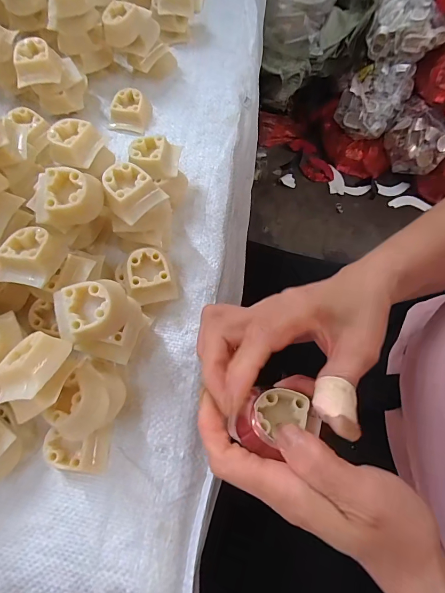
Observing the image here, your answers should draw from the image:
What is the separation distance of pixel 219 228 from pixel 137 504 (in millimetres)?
220

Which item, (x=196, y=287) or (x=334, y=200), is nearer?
(x=196, y=287)

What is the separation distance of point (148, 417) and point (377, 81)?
1.138 metres

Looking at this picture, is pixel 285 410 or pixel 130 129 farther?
pixel 130 129

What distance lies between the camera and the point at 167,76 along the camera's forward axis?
367mm

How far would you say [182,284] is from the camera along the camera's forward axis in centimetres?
28.4

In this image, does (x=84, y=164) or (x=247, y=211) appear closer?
(x=84, y=164)

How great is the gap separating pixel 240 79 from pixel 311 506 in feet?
1.293

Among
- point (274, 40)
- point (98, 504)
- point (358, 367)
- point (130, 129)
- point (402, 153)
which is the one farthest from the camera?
point (402, 153)

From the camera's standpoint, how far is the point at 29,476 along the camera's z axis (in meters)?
0.239

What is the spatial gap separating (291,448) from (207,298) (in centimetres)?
14.5

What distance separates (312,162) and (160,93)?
95.1 cm

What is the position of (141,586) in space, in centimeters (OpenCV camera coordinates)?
(-5.0, 17.9, 21.1)

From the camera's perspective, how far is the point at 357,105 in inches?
40.23

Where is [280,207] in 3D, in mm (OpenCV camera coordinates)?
(195, -296, 1138)

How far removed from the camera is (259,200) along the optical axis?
1141 mm

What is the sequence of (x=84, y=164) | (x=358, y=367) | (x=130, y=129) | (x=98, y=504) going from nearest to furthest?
(x=358, y=367), (x=98, y=504), (x=84, y=164), (x=130, y=129)

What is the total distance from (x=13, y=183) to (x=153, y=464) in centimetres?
25.8

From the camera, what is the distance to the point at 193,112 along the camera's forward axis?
0.350 m

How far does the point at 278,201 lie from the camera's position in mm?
1146

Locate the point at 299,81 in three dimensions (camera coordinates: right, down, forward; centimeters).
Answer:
(22.2, -62.3, 99.2)

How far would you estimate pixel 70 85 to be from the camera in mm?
328

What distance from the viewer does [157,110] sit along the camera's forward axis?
35.5 cm
